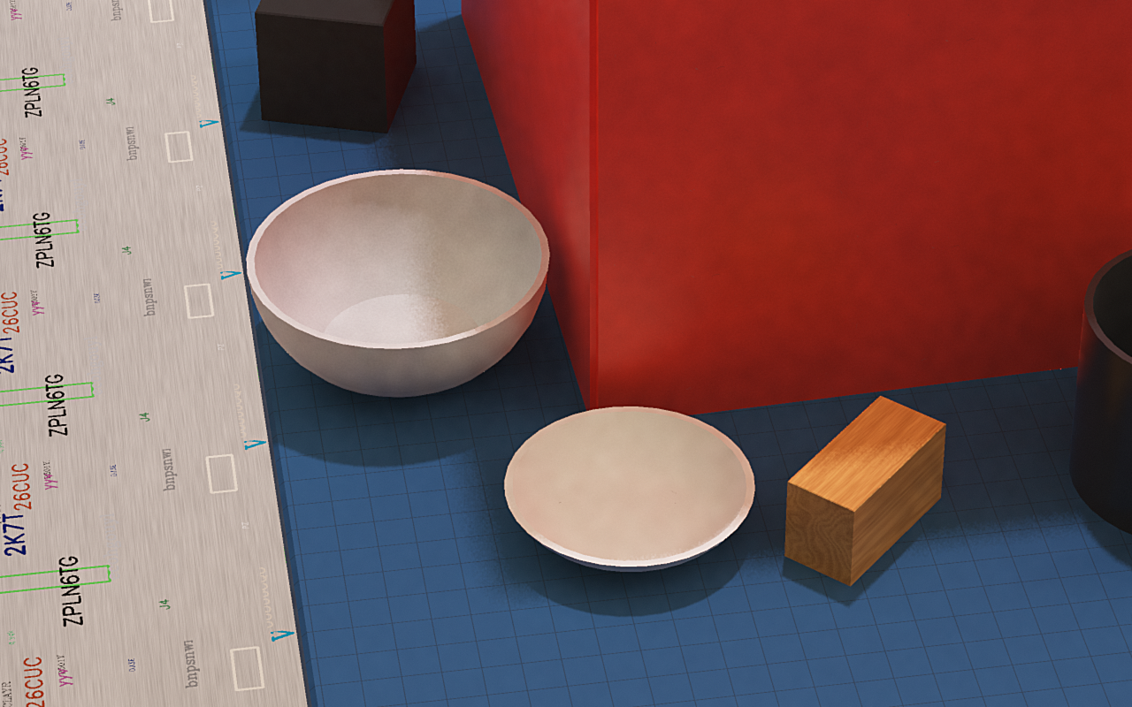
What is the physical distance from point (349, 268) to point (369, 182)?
0.035m

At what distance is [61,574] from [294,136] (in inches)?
37.46

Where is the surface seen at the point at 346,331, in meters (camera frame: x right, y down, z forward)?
(-0.086, -0.008, 1.471)

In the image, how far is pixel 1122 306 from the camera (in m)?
1.401

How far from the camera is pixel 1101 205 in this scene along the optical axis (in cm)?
141.2

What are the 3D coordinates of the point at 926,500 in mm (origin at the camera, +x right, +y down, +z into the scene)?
(132, 54, 1385)

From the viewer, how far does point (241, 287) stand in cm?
273.0

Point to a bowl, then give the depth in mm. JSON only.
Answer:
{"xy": [629, 488], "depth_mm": 1395}

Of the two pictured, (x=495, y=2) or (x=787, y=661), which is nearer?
(x=787, y=661)

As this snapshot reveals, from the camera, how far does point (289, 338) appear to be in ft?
4.632

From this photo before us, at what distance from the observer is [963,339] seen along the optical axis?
1439mm

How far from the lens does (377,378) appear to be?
140.7cm

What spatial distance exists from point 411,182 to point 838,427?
19.7 cm

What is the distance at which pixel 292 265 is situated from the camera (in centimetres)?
147.1

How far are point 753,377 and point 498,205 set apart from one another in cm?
12.5

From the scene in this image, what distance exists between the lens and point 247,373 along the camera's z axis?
265.0 centimetres

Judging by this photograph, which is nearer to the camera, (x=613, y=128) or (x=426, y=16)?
(x=613, y=128)

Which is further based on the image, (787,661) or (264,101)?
(264,101)
